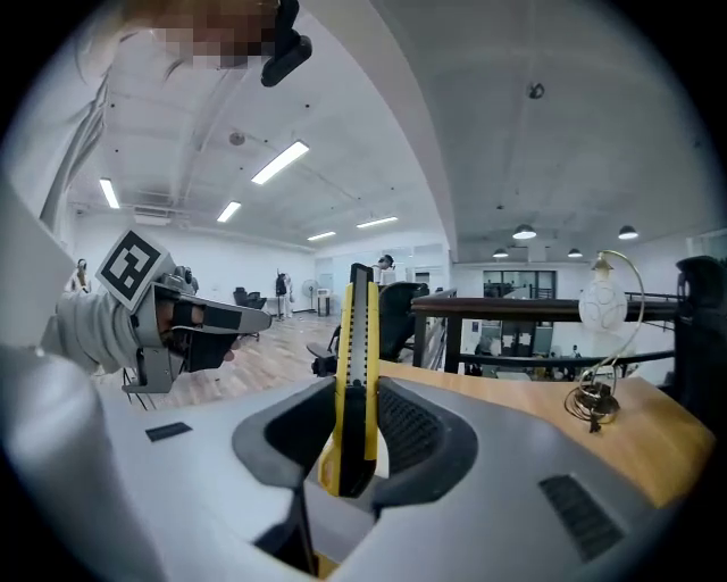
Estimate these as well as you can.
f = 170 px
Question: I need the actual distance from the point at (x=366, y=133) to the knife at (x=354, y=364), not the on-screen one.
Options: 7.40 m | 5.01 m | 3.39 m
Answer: 3.39 m

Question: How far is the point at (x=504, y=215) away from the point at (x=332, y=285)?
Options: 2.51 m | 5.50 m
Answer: 5.50 m

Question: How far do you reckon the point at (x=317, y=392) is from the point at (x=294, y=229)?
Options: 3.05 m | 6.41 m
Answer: 6.41 m

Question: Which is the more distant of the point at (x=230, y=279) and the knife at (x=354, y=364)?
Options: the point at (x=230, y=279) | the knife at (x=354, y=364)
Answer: the point at (x=230, y=279)

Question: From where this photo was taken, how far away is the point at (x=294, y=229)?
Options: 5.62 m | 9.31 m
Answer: 5.62 m

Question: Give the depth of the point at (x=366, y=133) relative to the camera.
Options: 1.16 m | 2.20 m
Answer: 2.20 m

